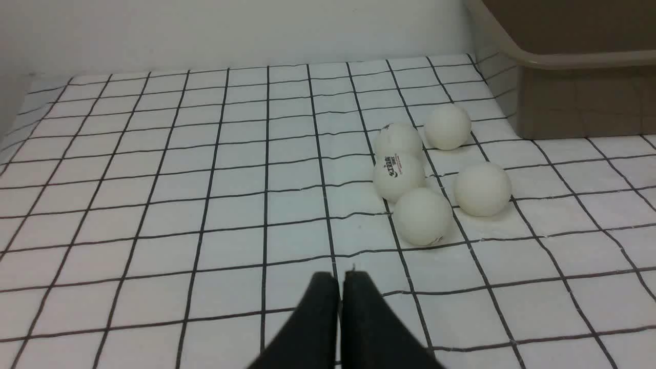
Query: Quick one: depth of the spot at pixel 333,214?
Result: about 13.9 in
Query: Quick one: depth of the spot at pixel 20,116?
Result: about 19.8 in
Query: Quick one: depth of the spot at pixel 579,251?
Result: about 12.3 in
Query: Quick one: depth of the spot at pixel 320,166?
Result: about 15.8 in
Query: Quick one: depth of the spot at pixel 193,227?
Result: about 13.8 in
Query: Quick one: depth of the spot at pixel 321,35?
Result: about 21.5 in
